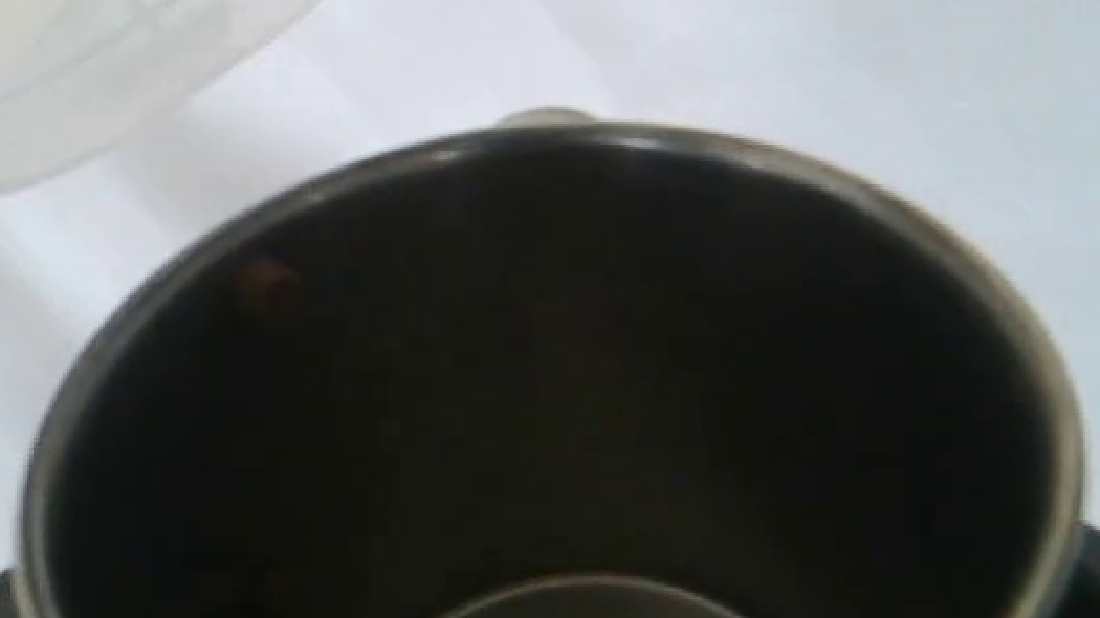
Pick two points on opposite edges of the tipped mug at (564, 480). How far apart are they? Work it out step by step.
Actual size ≈ 8.0 cm
Edges: (26, 480), (1084, 480)
Size in the image = 1084 − 26 = 1058 px
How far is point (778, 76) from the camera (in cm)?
34.8
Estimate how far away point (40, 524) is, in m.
0.079
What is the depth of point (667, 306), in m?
0.116
